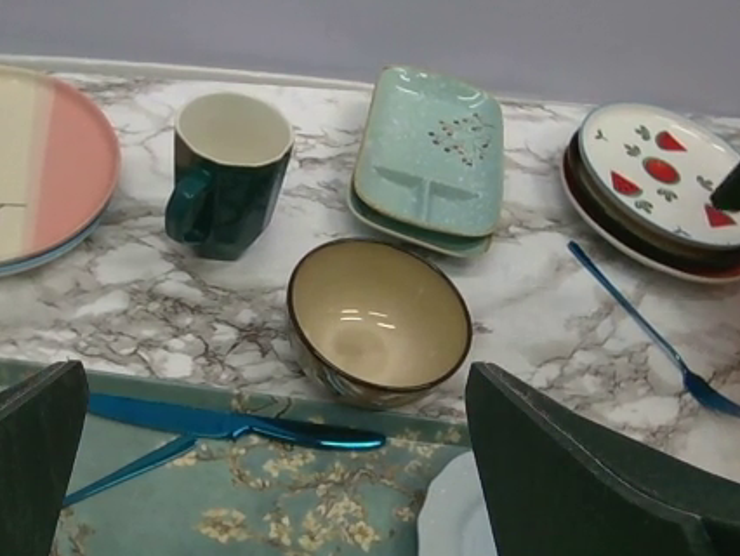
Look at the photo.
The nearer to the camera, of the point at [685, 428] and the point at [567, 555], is the point at [567, 555].
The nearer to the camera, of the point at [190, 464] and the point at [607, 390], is the point at [190, 464].
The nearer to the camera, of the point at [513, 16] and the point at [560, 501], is the point at [560, 501].
